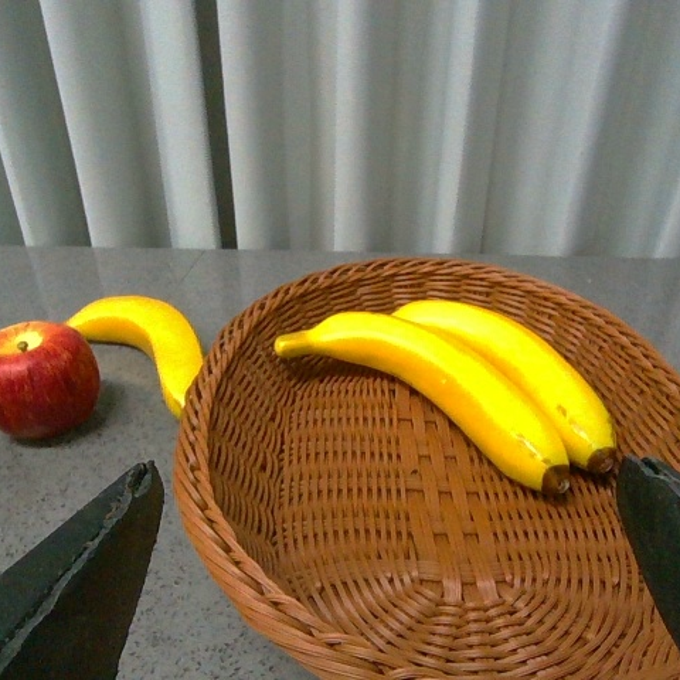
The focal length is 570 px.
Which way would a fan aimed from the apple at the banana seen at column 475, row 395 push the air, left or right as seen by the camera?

right

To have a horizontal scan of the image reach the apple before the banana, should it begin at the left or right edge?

left

